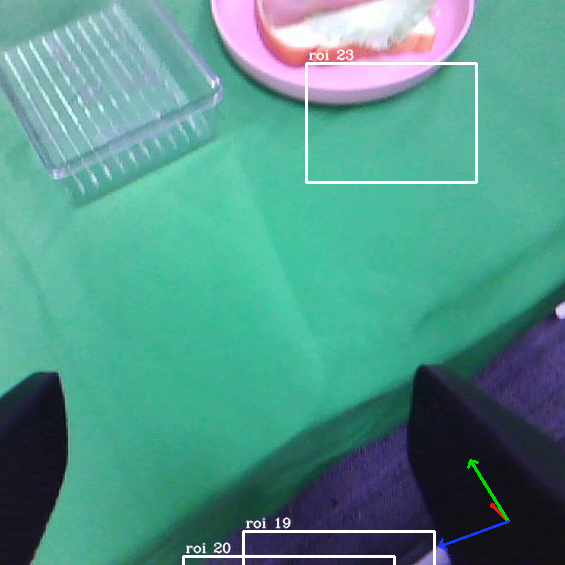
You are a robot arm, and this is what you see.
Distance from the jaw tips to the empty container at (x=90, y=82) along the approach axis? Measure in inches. 15.6 inches
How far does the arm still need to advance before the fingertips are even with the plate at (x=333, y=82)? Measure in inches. 14.9 inches
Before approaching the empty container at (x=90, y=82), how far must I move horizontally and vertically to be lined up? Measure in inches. left by 4.5 inches, up by 1.4 inches
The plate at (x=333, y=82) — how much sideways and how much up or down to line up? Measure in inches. right by 3.3 inches, up by 1.5 inches
